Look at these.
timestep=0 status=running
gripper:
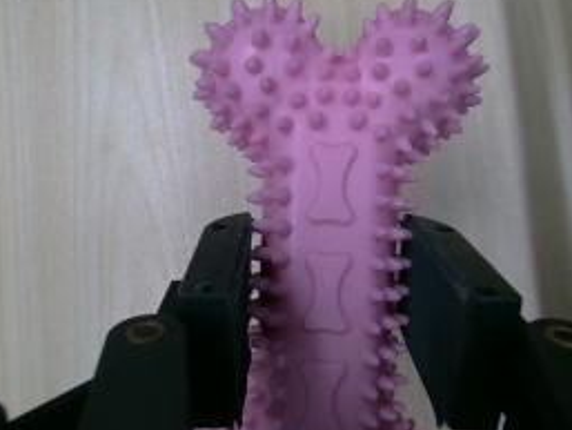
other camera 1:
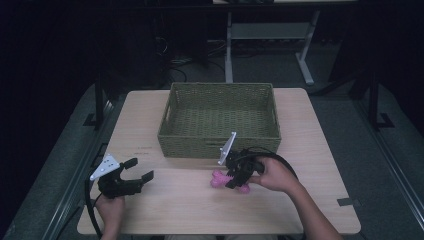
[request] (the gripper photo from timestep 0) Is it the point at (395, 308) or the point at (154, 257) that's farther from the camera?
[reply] the point at (154, 257)
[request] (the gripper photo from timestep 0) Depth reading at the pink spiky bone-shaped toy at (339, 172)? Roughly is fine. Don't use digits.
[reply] eight centimetres
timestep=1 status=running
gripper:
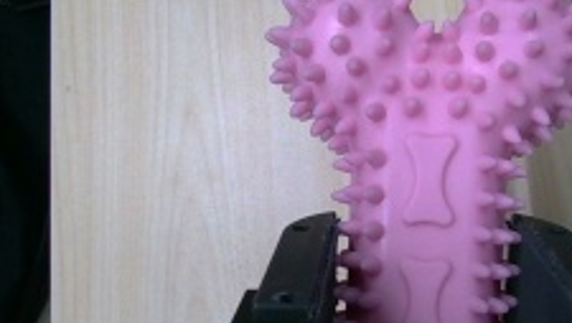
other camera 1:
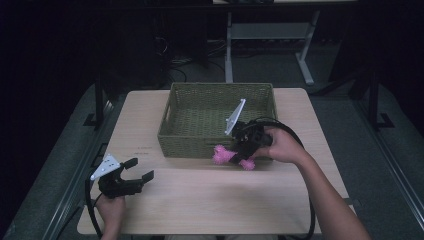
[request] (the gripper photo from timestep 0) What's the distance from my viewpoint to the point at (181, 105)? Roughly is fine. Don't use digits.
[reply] sixteen centimetres
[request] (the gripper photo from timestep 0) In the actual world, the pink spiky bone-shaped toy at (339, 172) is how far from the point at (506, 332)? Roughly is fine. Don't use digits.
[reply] three centimetres
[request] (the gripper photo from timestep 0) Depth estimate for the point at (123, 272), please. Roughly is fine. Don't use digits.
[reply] sixteen centimetres
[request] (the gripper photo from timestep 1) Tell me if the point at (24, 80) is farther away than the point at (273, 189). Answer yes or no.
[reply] yes
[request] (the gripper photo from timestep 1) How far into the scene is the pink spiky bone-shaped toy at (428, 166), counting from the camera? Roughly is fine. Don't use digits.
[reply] eight centimetres
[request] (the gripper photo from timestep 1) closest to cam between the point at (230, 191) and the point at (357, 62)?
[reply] the point at (357, 62)
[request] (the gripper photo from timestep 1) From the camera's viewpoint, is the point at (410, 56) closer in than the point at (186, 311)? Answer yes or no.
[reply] yes
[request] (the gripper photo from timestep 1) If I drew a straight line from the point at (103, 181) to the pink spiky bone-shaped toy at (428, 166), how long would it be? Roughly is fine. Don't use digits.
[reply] twenty-two centimetres
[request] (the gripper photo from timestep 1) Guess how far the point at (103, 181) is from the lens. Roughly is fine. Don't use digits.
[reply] twenty-seven centimetres
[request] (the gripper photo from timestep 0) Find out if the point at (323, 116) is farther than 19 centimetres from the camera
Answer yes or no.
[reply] no
